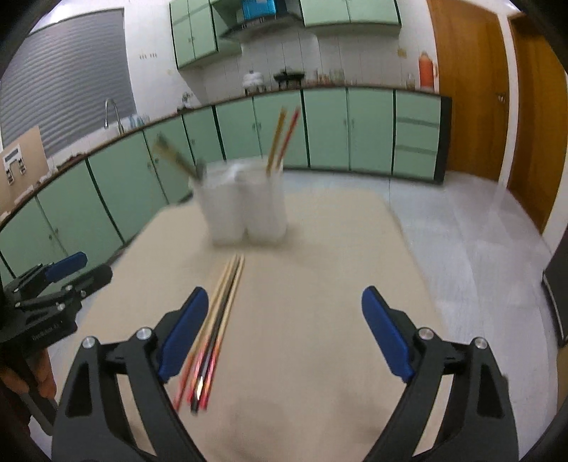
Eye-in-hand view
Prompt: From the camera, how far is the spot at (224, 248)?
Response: The spot at (224, 248) sits about 36.7 centimeters away.

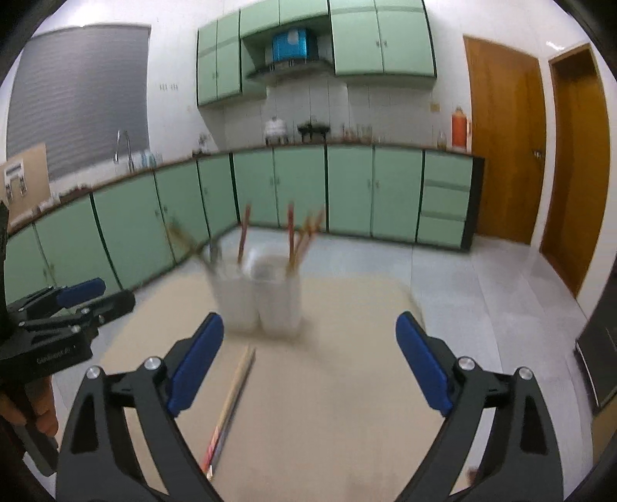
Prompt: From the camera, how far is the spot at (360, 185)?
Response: The spot at (360, 185) sits about 169.0 centimeters away.

